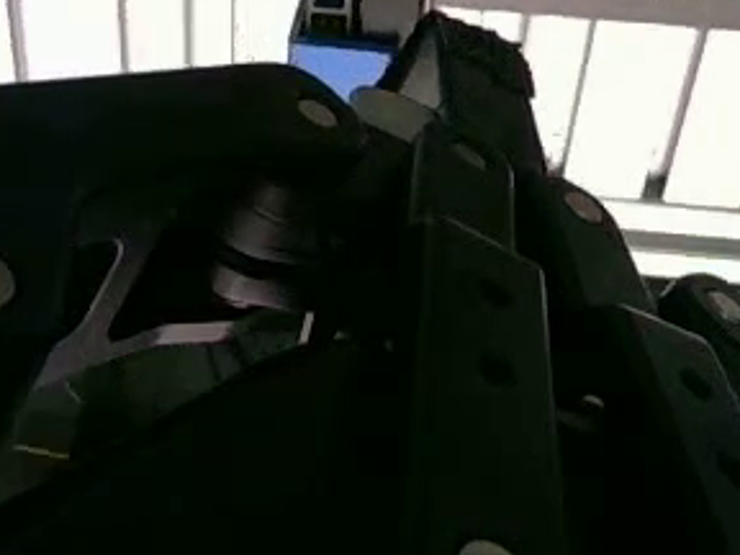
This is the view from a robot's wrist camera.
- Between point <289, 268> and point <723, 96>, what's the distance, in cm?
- ~30 cm
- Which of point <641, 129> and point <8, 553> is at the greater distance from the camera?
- point <641, 129>
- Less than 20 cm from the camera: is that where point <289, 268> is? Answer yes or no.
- yes
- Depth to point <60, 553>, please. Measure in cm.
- ~7 cm
